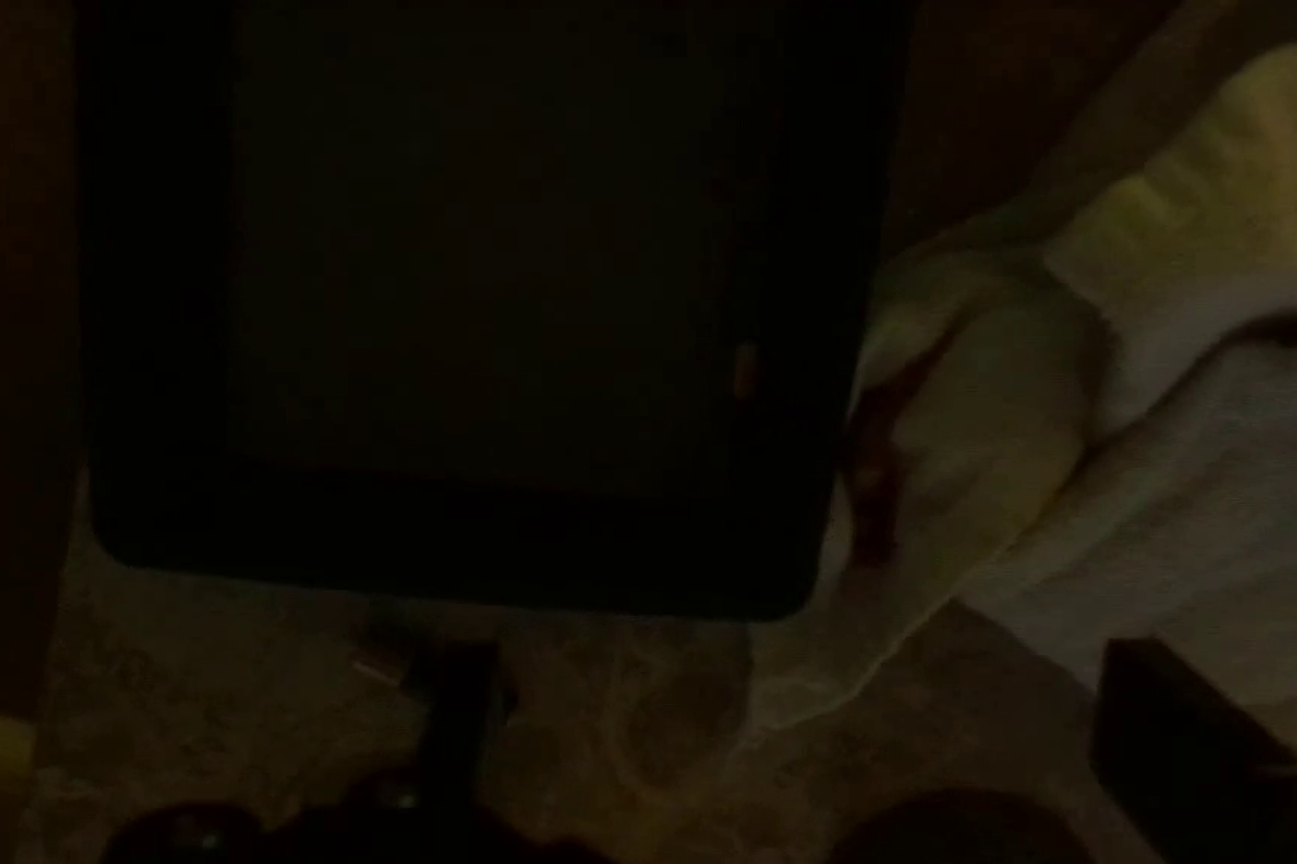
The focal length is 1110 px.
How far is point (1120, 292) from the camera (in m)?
0.226
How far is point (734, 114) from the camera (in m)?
0.276
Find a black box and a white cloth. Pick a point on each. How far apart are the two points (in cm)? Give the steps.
Black box: pixel (468, 553), depth ~ 27.2 cm
White cloth: pixel (1272, 422), depth ~ 24.8 cm
Offset in the image plane ~ 18.4 cm
Depth offset = 27.2 - 24.8 = 2.4 cm
Distance = sqrt(offset in the image plane**2 + depth offset**2) = sqrt(18.4**2 + 2.4**2) = 18.6 cm
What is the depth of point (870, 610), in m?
0.290
